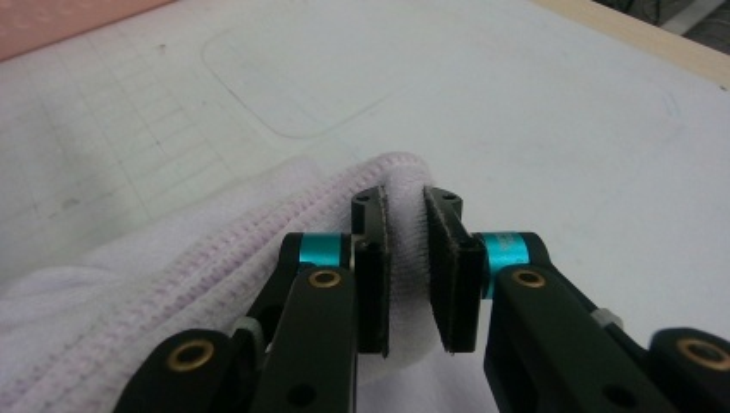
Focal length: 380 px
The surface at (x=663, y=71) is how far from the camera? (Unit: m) About 0.238 m.
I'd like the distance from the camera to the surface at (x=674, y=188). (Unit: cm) About 18.8 cm.
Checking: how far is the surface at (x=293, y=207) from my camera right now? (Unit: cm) About 15.3 cm.
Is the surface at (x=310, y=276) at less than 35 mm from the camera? No.
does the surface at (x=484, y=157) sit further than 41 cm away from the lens No.
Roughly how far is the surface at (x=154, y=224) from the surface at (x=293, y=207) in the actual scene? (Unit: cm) About 8.2 cm.
